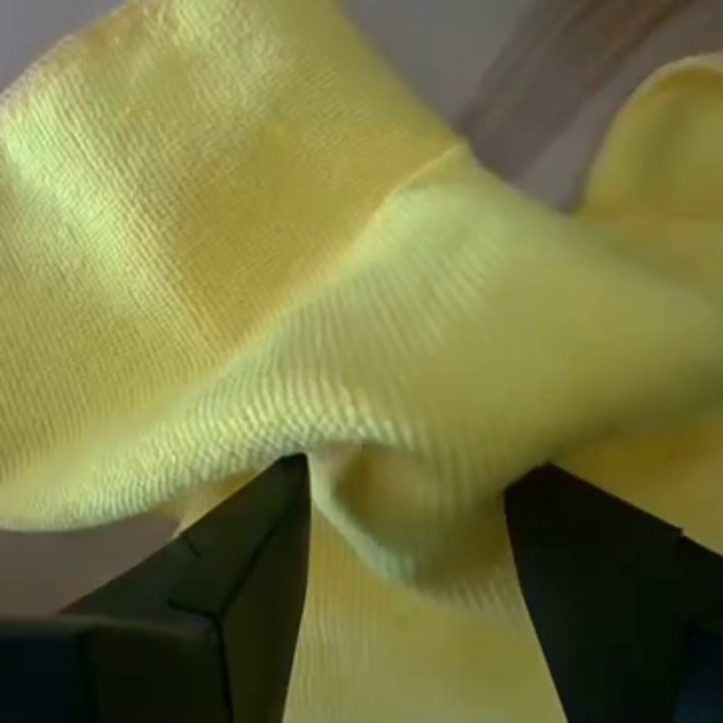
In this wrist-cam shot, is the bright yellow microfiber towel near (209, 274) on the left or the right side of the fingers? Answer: Left
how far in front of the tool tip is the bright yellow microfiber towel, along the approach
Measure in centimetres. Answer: ~6.4 cm
